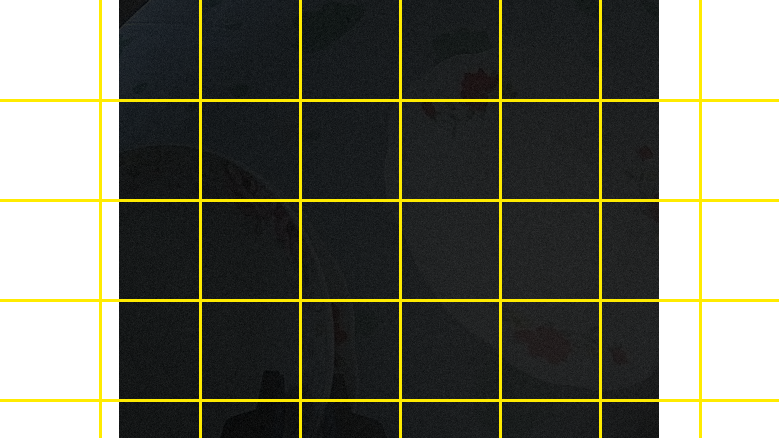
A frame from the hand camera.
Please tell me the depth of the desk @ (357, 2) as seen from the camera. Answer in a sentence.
The distance between the lens and the desk @ (357, 2) is 269 mm.
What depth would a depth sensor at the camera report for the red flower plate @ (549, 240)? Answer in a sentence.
The estimated depth of the red flower plate @ (549, 240) from the camera is 185 mm.
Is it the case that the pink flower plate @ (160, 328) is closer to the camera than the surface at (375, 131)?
Yes.
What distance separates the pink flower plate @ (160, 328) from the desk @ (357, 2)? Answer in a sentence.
The distance from the pink flower plate @ (160, 328) to the desk @ (357, 2) is 260 mm.
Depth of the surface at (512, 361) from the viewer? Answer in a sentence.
The estimated depth of the surface at (512, 361) from the camera is 129 mm.
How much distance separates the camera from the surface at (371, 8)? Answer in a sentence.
The camera sees the surface at (371, 8) at a depth of 265 mm.
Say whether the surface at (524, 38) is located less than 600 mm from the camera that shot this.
Yes.
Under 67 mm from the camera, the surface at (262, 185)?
No.
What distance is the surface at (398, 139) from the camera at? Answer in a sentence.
Along the camera's viewing axis, the surface at (398, 139) is 172 mm out.
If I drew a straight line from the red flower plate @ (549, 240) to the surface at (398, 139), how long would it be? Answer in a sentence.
Between the red flower plate @ (549, 240) and the surface at (398, 139), the distance is 88 mm.
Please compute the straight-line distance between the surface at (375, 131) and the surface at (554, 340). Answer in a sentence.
The vector from the surface at (375, 131) to the surface at (554, 340) has a length of 134 mm.
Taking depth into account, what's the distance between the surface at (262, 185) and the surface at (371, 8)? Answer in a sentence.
The distance separating the surface at (262, 185) and the surface at (371, 8) is roughly 199 mm.
